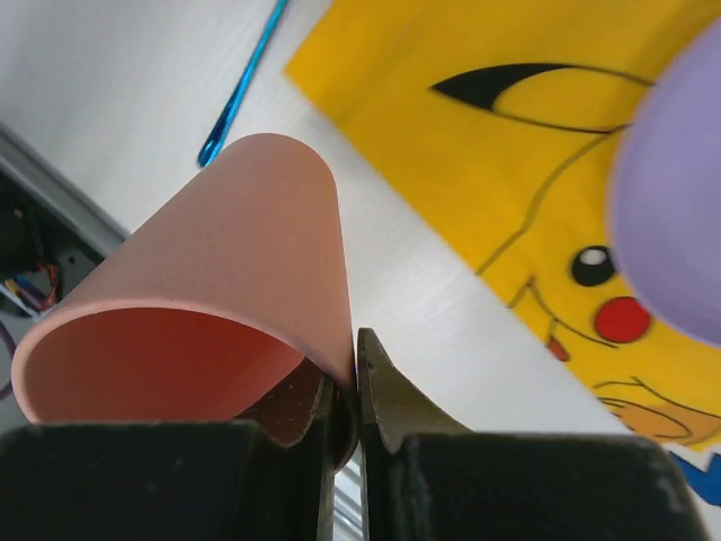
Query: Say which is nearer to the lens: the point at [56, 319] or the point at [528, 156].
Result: The point at [56, 319]
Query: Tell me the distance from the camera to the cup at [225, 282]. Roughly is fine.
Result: 0.09 m
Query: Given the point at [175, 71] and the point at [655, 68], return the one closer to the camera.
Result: The point at [655, 68]
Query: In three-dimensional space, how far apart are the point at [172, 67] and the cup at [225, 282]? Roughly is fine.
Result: 0.25 m
